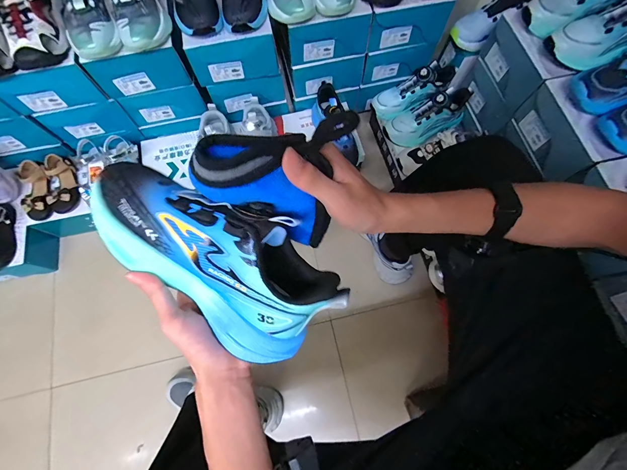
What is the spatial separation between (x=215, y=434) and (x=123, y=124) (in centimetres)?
90.9

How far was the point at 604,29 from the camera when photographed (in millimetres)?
577

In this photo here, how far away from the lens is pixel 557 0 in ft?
2.037

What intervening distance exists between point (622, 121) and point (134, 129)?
45.38 inches

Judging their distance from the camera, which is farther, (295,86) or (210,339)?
(295,86)

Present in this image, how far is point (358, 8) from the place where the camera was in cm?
70.8

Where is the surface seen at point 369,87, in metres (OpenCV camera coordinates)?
(0.179, -0.474, 0.949)

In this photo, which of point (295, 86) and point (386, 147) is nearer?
point (295, 86)

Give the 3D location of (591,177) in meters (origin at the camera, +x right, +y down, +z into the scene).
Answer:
(0.528, -0.109, 0.562)

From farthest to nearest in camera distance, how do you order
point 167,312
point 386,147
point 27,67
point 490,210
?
1. point 386,147
2. point 27,67
3. point 490,210
4. point 167,312

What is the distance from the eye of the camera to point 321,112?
85.6 centimetres

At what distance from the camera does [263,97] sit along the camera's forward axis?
896 mm

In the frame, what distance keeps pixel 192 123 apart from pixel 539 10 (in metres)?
0.917

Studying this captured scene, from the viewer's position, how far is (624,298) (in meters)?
0.567

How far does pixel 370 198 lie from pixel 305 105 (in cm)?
77.9

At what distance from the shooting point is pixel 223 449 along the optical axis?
0.268 meters

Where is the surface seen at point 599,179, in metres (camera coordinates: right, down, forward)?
(0.538, -0.104, 0.557)

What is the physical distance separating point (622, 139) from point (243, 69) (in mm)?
822

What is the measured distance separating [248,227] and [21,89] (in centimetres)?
84.1

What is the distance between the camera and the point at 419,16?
0.751 m

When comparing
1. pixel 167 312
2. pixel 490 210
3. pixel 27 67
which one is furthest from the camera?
pixel 27 67

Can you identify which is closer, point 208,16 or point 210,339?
point 210,339

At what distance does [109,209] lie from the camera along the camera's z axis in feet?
0.873
